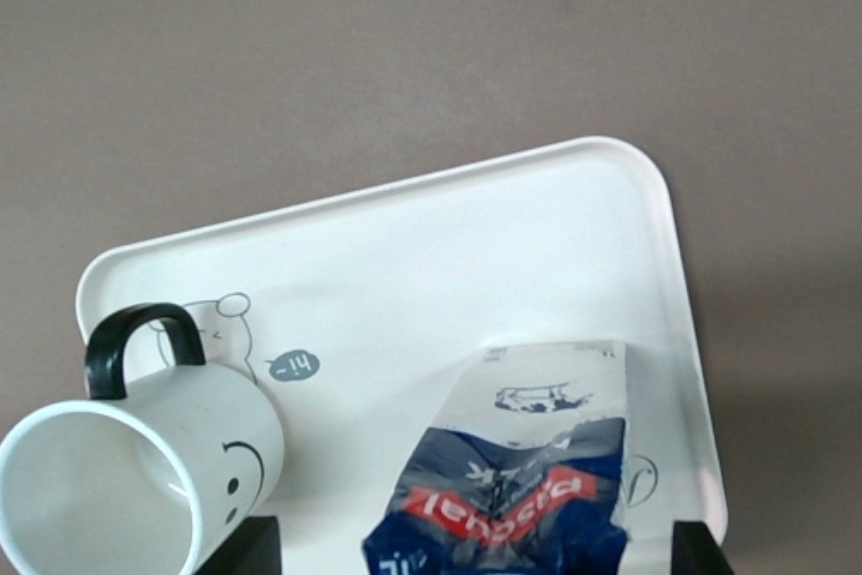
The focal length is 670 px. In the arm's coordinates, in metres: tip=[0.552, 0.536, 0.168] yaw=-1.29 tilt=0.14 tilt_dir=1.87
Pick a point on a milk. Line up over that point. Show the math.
Milk: pixel (514, 519)
Where the gripper would land: (482, 537)
Error right in the picture ≈ 0.010 m
Error up in the picture ≈ 0.009 m
Picture right, in the arm's axes = (cos(yaw), sin(yaw)) = (cos(-1.29), sin(-1.29)) = (0.277, -0.961)
Picture up, in the arm's axes = (-sin(yaw), cos(yaw)) = (0.961, 0.277)
Move = error right × picture right + error up × picture up = 0.010 × (0.277, -0.961) + 0.009 × (0.961, 0.277) = (0.011, -0.007) m
Goal = tip + move = (0.552, 0.536) + (0.011, -0.007) = (0.563, 0.529) m
Distance to move = √(0.011² + (-0.007)²) = 0.013 m
Lined up to begin with (within 0.02 m)? 0.013 < 0.02, so yes
